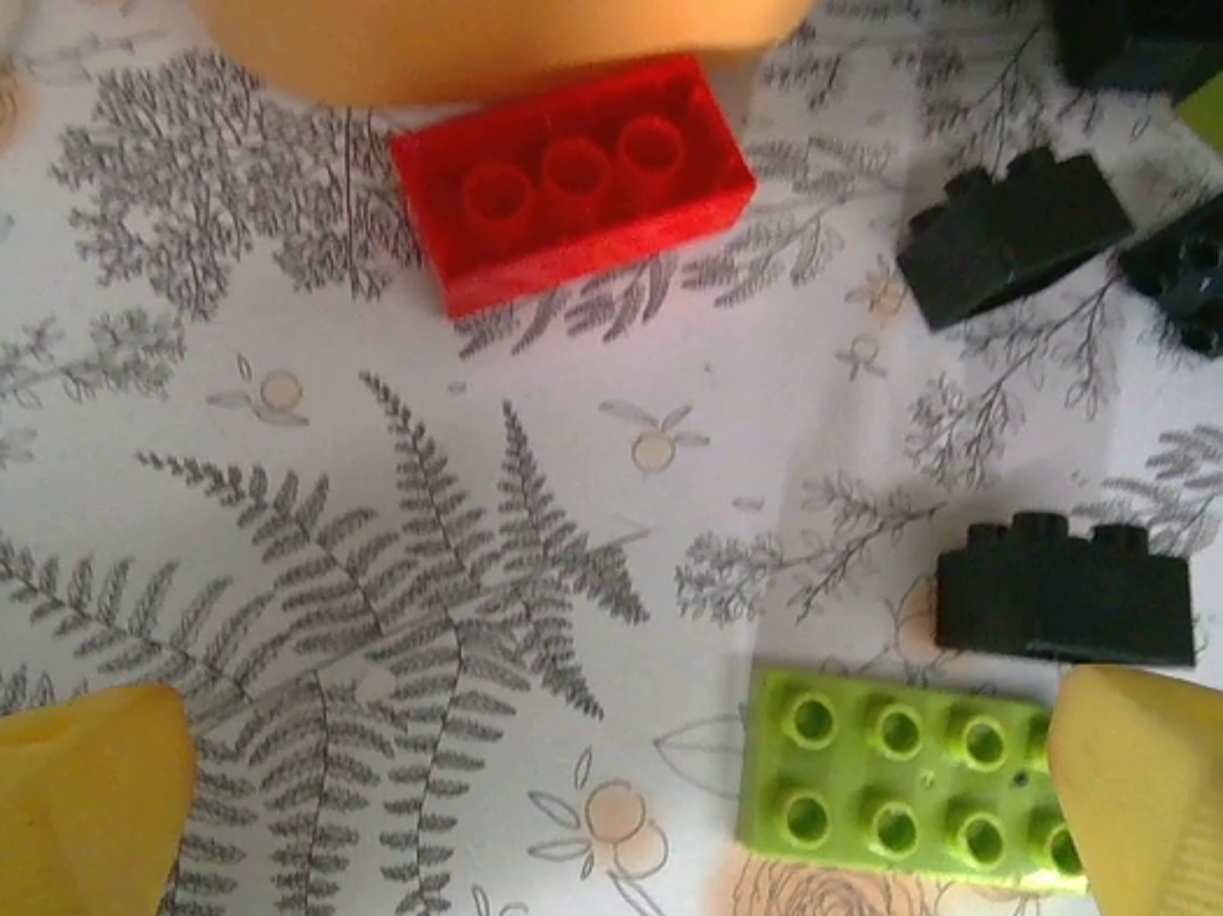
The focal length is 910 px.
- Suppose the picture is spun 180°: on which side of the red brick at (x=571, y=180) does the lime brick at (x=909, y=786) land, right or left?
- left
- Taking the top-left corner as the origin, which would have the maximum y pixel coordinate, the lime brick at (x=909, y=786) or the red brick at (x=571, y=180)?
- the lime brick
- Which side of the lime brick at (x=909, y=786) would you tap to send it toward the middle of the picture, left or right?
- right
